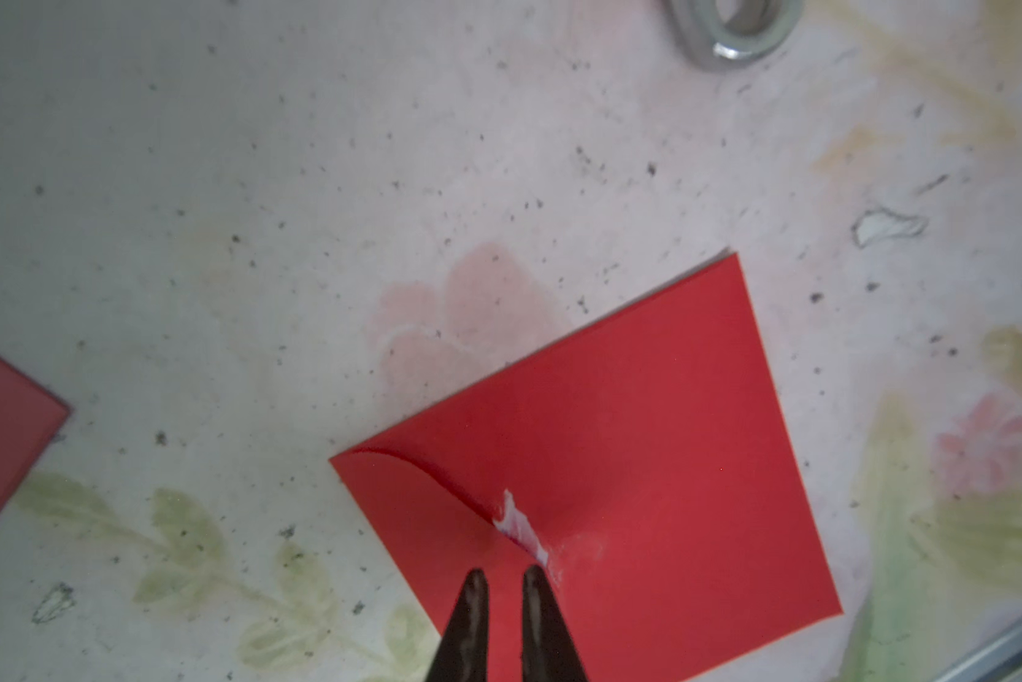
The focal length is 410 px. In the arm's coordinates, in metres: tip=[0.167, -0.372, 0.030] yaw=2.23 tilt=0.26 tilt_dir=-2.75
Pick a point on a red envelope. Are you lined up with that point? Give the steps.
Red envelope: at (630, 438)
Going straight down, the gripper lands at: (502, 541)
Offset right in the picture ≈ 0.034 m
Offset up in the picture ≈ 0.027 m
Picture right, in the arm's axes = (cos(yaw), sin(yaw)) = (cos(2.23), sin(2.23)) = (-0.612, 0.790)
Picture up, in the arm's axes = (-sin(yaw), cos(yaw)) = (-0.790, -0.612)
Move = offset right × picture right + offset up × picture up = 0.034 × (-0.612, 0.790) + 0.027 × (-0.790, -0.612) = (-0.042, 0.010) m
Target = tip + move = (0.167, -0.372) + (-0.042, 0.010) = (0.125, -0.362) m
Length of the move = √((-0.042)² + 0.010²) = 0.043 m
Lined up (within 0.02 m)? 0.043 ≥ 0.02, so no
